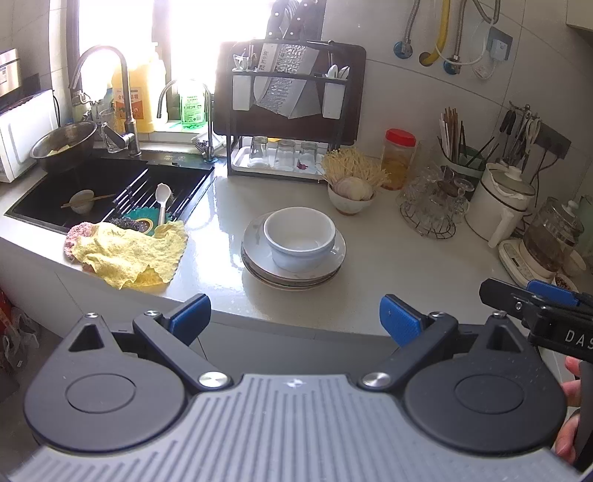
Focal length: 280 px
Question: Quick one: depth of point (347, 166) in mm? Leave out the unit.
Answer: 650

Question: Which sits in front relative to the camera, the white round bowl near (299, 237) or point (371, 109)?
Answer: white round bowl near (299, 237)

Question: Work out how far point (228, 352) is from the camera's viewpoint. (in mm) Leave out the unit.
Answer: 533

Question: Depth of point (156, 96) from the viewer in mm? Leave out the unit.
Answer: 812

Question: Now find how far point (368, 279) is from the white round bowl near (299, 237). (in mm) Leave out the unit.
Answer: 159

